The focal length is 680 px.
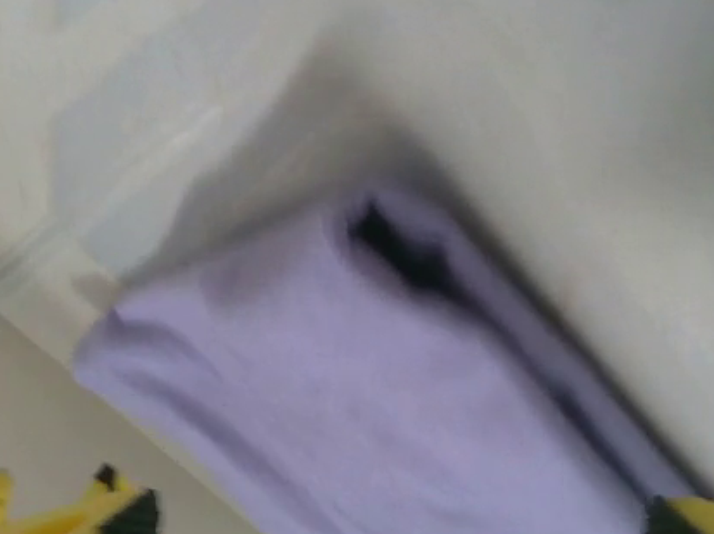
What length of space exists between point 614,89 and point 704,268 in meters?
0.034

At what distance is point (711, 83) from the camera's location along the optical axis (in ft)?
0.268

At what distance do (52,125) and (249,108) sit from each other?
0.112 meters

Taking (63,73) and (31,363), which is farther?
(31,363)

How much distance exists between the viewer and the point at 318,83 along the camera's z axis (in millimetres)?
130

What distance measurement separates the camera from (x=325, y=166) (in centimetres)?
14.9

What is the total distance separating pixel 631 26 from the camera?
0.273 ft

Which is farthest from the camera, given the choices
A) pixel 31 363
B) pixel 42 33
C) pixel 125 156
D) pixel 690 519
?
pixel 31 363

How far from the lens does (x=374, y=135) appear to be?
0.428ft

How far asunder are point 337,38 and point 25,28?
11.6cm

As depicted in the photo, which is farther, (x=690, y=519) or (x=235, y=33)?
(x=235, y=33)

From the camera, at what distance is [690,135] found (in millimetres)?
89

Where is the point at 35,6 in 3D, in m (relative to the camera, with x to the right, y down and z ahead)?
(-0.081, -0.066, 0.177)

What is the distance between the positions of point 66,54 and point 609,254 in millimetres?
150

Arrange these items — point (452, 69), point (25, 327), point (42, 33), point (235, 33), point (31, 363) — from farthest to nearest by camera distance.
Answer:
point (31, 363), point (25, 327), point (42, 33), point (235, 33), point (452, 69)

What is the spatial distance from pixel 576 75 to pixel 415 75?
0.029 meters

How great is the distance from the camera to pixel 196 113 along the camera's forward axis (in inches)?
6.55

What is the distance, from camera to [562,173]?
0.353 ft

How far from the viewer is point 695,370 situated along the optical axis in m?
0.121

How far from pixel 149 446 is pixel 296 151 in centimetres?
75.3

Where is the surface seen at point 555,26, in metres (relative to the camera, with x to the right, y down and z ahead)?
(0.027, -0.032, 0.090)

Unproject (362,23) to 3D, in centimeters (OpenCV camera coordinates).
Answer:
(0.1, -4.0, 11.1)

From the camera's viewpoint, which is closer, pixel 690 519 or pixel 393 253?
pixel 690 519
